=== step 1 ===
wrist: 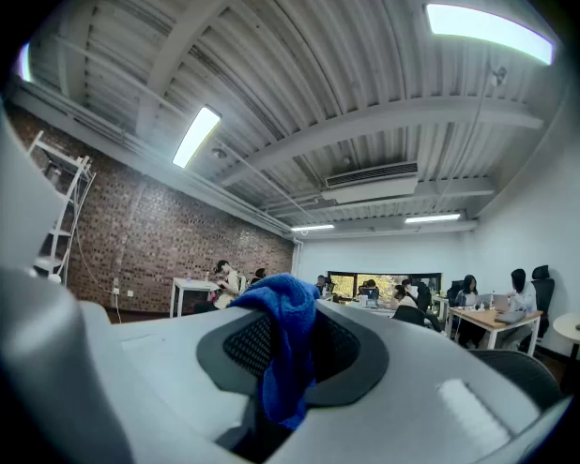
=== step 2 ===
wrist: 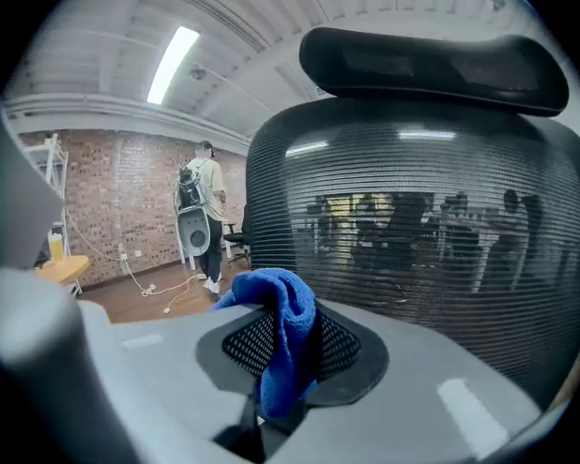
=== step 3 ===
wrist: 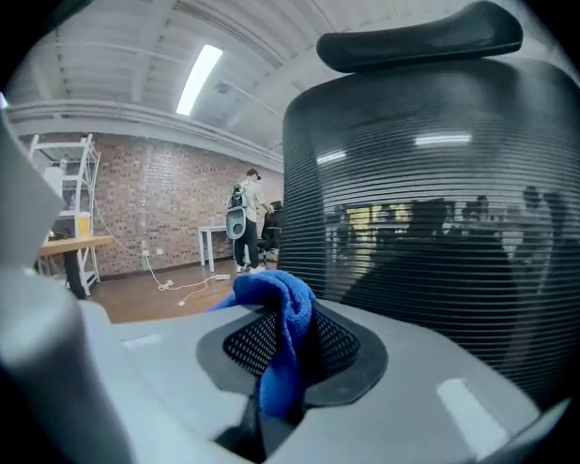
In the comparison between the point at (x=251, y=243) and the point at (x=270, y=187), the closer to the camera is the point at (x=251, y=243).
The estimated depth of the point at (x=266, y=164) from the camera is 12.5 feet.
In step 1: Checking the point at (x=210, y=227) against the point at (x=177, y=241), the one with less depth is the point at (x=177, y=241).
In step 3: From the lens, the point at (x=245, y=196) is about 6.7 feet away.
